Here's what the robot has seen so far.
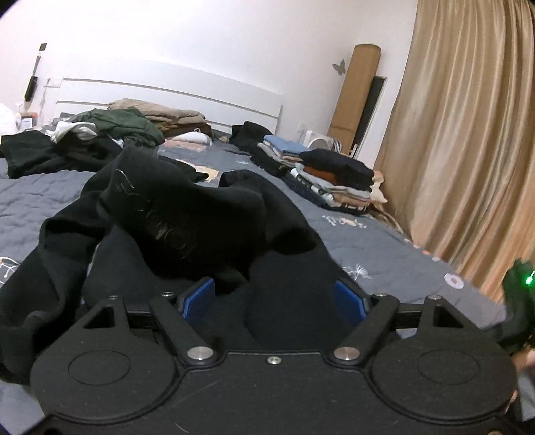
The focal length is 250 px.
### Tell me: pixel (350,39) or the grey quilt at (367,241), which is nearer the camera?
The grey quilt at (367,241).

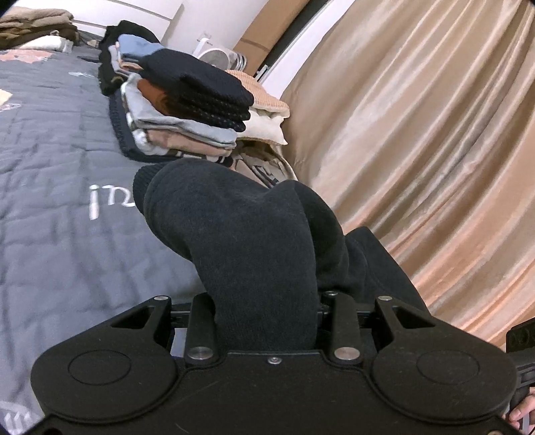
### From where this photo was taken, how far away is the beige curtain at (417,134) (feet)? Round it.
3 ft.

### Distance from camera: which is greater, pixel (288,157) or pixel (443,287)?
Pixel (288,157).

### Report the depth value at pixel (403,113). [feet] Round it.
3 ft.

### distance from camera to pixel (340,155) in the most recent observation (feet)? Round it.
3 ft.

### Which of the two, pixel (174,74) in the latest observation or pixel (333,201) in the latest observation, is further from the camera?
Pixel (333,201) in the latest observation.

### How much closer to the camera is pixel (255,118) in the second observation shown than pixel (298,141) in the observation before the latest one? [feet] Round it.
3 ft.

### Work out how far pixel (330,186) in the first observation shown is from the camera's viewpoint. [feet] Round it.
3 ft.

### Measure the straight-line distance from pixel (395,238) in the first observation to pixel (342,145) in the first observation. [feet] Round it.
4 ft.

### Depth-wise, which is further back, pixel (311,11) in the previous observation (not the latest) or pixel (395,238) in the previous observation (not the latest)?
Pixel (311,11) in the previous observation (not the latest).

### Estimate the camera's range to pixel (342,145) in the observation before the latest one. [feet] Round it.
6 ft.

